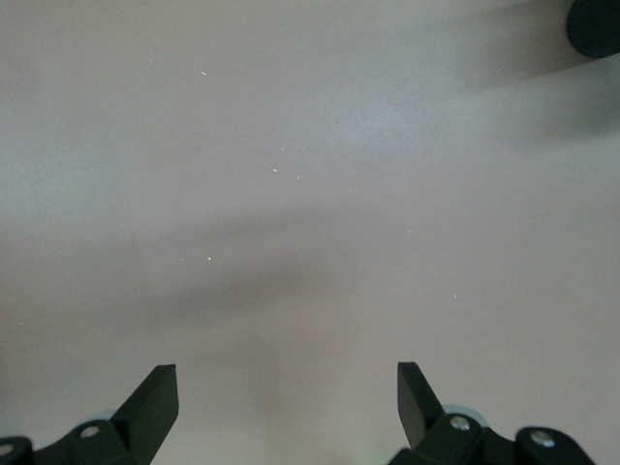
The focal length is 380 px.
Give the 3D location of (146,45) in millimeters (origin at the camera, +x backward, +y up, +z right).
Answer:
(-533, 271, -237)

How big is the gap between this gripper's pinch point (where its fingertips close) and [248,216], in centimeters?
42.9

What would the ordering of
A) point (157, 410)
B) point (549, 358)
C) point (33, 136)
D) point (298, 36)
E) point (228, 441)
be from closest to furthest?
point (157, 410) < point (298, 36) < point (33, 136) < point (549, 358) < point (228, 441)

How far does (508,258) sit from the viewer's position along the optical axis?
0.574 m

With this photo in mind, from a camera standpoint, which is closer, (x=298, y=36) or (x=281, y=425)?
(x=298, y=36)

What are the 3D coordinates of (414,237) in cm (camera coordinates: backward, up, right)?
(-57.3, -0.6, 15.5)

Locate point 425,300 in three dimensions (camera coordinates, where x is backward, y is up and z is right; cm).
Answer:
(-59.1, -10.5, 17.9)

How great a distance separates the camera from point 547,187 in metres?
0.552

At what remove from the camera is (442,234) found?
0.571 m

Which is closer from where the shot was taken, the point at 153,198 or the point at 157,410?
the point at 157,410

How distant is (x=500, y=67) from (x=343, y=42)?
224mm

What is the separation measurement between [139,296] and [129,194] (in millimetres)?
166

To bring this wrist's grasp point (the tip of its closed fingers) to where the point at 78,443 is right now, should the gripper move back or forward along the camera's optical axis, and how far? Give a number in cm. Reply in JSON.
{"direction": "back", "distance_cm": 6.5}

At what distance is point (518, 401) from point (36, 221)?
83.6cm

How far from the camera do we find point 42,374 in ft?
2.092

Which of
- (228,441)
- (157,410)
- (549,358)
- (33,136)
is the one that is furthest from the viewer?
(228,441)

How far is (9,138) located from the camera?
1.846 ft

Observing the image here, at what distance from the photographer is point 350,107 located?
1.773ft

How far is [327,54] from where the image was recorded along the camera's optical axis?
0.528m

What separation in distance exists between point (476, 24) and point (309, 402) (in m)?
0.631

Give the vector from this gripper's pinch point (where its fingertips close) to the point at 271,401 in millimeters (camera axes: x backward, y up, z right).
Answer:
(-469, -224, -58)

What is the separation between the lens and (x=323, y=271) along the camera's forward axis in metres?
0.587

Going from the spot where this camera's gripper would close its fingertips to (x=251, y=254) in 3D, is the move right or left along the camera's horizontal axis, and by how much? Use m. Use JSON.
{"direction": "left", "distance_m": 0.084}

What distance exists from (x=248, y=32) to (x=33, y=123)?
35.1cm

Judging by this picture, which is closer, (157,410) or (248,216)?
(157,410)

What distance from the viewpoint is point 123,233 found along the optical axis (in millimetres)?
585

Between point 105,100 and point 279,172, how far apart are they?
27.8 cm
